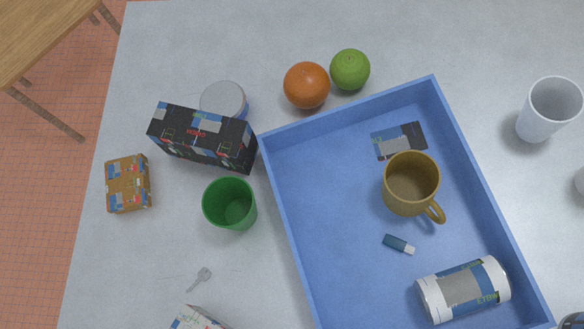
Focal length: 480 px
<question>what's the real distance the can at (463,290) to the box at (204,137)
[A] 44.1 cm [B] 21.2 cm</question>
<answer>A</answer>
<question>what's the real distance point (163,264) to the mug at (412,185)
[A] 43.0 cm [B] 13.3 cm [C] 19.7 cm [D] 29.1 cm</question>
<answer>A</answer>
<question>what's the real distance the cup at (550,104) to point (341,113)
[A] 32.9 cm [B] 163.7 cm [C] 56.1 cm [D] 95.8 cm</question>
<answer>A</answer>
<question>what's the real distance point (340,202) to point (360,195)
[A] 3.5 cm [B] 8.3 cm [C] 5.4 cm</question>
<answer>A</answer>
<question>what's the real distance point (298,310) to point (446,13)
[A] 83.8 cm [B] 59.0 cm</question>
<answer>B</answer>
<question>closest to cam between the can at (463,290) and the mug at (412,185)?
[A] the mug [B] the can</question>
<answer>B</answer>
